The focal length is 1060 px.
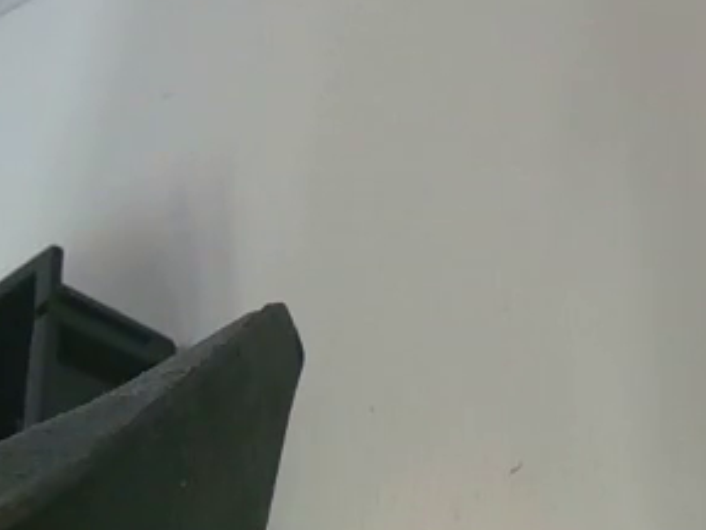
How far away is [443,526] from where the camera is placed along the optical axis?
0.368 meters

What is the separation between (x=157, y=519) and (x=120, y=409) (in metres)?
0.011

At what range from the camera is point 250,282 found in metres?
0.496

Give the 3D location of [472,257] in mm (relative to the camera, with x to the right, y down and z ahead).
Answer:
(47, -3, 413)

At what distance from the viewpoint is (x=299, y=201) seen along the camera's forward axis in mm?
499

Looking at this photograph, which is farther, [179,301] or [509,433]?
[179,301]

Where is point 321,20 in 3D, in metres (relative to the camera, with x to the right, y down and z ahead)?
(-0.014, -0.126, 0.555)

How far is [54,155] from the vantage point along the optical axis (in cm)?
66.5

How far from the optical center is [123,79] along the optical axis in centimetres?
65.9

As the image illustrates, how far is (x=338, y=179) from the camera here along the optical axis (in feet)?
1.602

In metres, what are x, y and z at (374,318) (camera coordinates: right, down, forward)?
(0.011, 0.021, 0.433)

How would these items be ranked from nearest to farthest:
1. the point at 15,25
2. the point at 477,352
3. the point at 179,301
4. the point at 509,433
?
the point at 509,433 < the point at 477,352 < the point at 179,301 < the point at 15,25

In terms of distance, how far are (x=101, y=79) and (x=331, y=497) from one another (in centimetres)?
36.2

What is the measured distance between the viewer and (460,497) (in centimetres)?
36.8

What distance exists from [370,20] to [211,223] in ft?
0.409

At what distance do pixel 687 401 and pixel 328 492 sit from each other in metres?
0.147

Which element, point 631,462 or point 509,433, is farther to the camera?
point 509,433

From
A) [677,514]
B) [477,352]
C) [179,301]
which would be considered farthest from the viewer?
[179,301]

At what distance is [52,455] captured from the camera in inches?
4.01

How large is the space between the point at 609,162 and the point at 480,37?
109mm

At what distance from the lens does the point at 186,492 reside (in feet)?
0.385

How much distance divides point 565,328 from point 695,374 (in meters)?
0.056

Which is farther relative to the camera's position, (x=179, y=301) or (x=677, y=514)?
(x=179, y=301)
